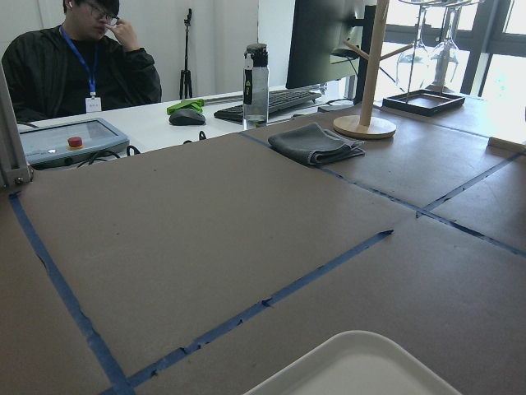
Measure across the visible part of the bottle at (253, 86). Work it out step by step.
True size ≈ 6.4 cm
Endpoints: (243, 86), (268, 86)
Size in the image = 268 − 243 = 25 px
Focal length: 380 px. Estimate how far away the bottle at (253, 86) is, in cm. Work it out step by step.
Depth = focal length × true size / size in the image = 380 × 6.4 / 25 = 97.3 cm
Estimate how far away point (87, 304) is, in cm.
32.7
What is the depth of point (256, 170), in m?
0.595
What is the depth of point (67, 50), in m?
1.455
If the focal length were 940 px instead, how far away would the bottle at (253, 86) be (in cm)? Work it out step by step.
Depth = focal length × true size / size in the image = 940 × 6.4 / 25 = 240.6 cm
